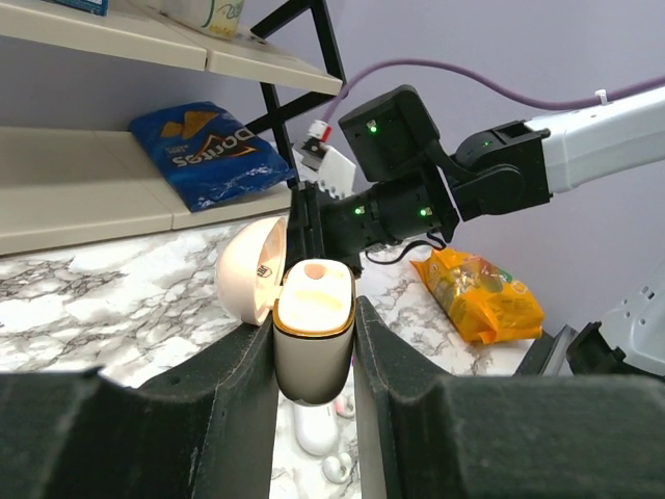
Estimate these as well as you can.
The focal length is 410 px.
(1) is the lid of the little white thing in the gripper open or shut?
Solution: the lid is flipped open.
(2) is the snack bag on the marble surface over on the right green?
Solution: no, it's orange and yellow
(3) Depth estimate for the charging case at (313, 344), please.
Solution: It's roughly 0.099 metres from the lens.
(4) Can you estimate how far the charging case at (313, 344) is from the point at (371, 117)?
Solution: It comes to 0.266 metres.
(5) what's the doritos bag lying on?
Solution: the lower shelf
(6) Could you estimate how far the point at (1, 338) is from the camera?
Solution: Roughly 0.335 metres from the viewpoint.
